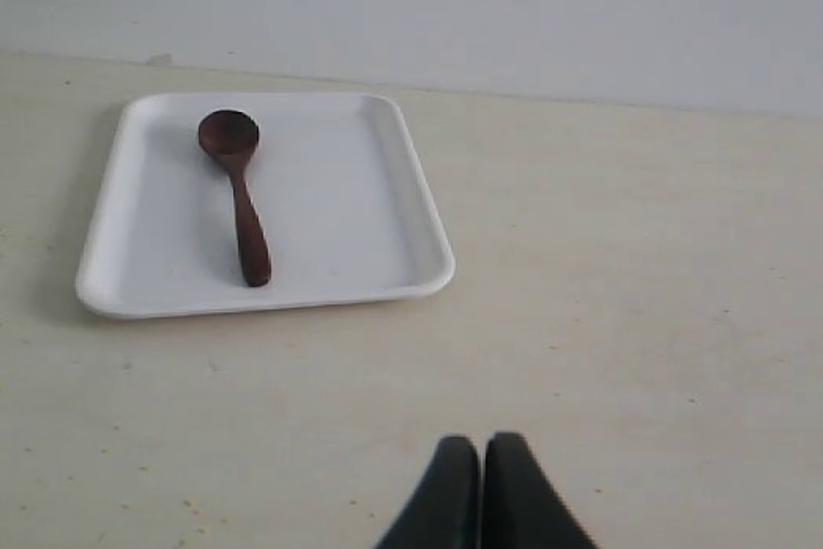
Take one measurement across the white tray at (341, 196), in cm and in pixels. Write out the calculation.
Real size ≈ 19.5 cm
Edge pixels: (96, 210), (426, 187)
Apparent size = sqrt((426 - 96)^2 + (210 - 187)^2) = 331 px
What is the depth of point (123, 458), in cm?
32.6
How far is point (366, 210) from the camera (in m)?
0.496
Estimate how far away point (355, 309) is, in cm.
41.8
